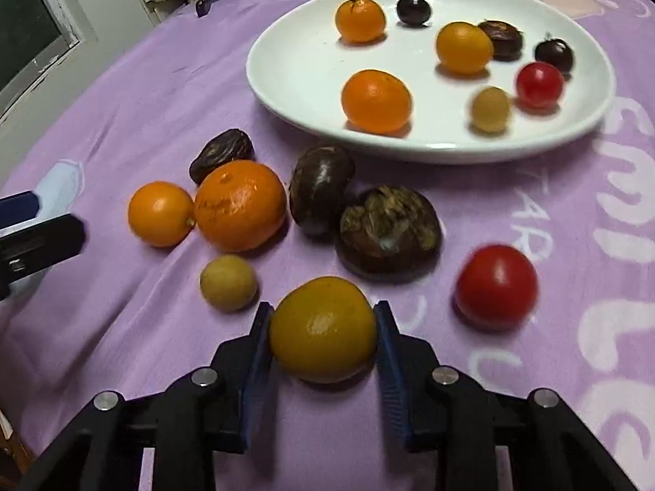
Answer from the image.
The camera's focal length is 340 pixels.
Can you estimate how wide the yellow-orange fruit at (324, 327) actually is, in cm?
Roughly 3.4 cm
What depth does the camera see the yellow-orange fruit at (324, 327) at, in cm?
Roughly 9.8 cm
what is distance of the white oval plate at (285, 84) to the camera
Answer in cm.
Roughly 22.1 cm
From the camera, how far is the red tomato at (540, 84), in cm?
Roughly 15.4 cm
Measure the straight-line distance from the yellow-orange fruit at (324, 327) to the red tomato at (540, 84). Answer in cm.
Roughly 17.3 cm
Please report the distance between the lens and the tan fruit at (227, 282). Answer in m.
Roughly 0.136 m
